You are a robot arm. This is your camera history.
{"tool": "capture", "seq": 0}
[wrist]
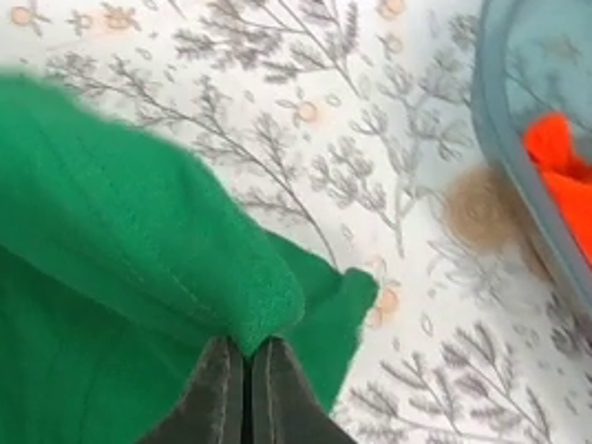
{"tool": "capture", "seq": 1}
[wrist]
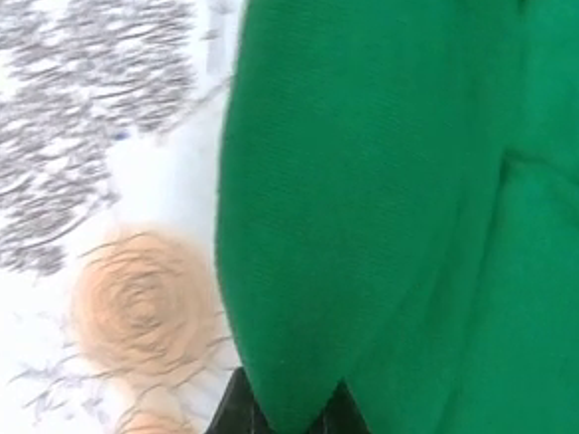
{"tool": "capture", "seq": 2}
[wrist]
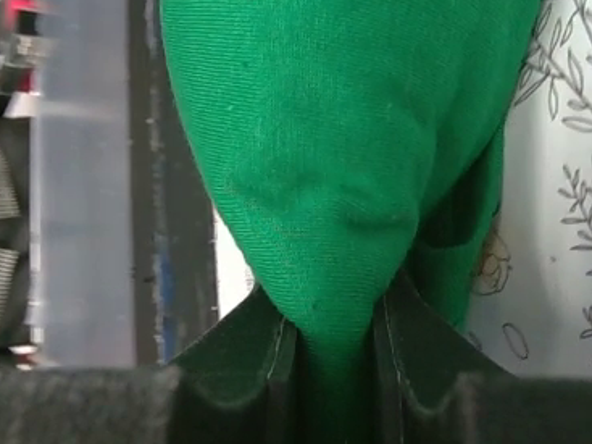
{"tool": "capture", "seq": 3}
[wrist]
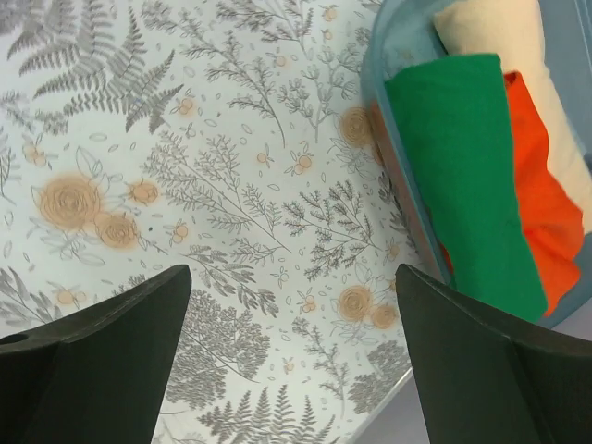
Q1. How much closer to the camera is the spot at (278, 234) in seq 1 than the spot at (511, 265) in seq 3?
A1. 17.1 cm

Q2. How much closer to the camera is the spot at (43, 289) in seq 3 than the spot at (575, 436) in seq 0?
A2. 13.2 cm

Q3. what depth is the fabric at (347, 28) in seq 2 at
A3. around 9.5 cm

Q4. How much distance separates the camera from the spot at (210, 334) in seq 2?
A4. around 9.5 cm

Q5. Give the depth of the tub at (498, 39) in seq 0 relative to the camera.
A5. around 34.7 cm

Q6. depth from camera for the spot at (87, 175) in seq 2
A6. around 50.6 cm

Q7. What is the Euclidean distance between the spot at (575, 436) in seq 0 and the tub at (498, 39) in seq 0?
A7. around 19.9 cm

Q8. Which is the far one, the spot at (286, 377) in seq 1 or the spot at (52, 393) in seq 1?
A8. the spot at (52, 393) in seq 1

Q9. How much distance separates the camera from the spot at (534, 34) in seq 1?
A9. around 16.9 cm

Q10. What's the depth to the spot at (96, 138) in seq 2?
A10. around 48.2 cm

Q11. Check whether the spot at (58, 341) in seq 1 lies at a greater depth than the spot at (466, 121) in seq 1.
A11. yes

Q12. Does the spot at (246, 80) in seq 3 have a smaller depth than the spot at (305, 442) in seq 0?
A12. no

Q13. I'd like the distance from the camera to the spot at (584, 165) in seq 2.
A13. around 11.6 cm

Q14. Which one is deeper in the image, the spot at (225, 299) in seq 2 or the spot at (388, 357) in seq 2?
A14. the spot at (225, 299) in seq 2

